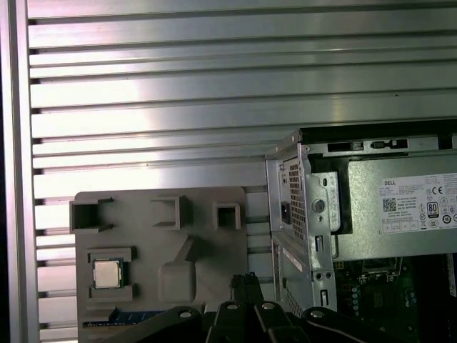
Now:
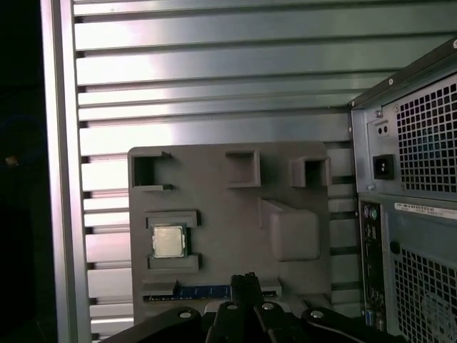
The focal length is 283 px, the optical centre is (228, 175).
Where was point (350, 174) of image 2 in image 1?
[267, 214]
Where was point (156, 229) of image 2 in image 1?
[96, 263]
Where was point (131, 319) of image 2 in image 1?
[76, 341]
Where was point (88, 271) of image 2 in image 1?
[39, 300]
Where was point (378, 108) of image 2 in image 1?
[281, 163]
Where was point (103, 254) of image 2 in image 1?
[53, 284]
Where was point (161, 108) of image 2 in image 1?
[106, 157]
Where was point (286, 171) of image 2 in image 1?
[211, 213]
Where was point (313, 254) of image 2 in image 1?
[188, 298]
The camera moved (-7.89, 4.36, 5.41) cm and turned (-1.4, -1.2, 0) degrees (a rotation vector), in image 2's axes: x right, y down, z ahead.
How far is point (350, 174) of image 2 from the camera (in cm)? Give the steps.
Match in image 1: (267, 214)
Lens distortion: small
Corrected for the turn = (267, 214) rotated by (1.4, 1.2, 0) degrees = (273, 207)
Disparity in x = 273 − 350 = -77 px
Pixels from centre = 273 − 228 = 45 px
Depth = (focal length × move right − pixels from centre × move ahead) ÷ disparity = (283 × (-7.89) − 45 × 5.41) ÷ (-77) = (-2232.87 − 243.45) ÷ (-77) = -2476.32 ÷ (-77) = 32.2 cm
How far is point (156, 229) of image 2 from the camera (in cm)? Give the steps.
Match in image 1: (96, 263)
Lens distortion: small
Corrected for the turn = (96, 263) rotated by (1.4, 1.2, 0) degrees = (104, 255)
Disparity in x = 104 − 156 = -52 px
Pixels from centre = 104 − 228 = -124 px
Depth = (focal length × move right − pixels from centre × move ahead) ÷ disparity = (283 × (-7.89) − (-124) × 5.41) ÷ (-52) = (-2232.87 − (-670.84)) ÷ (-52) = -1562.03 ÷ (-52) = 30.0 cm
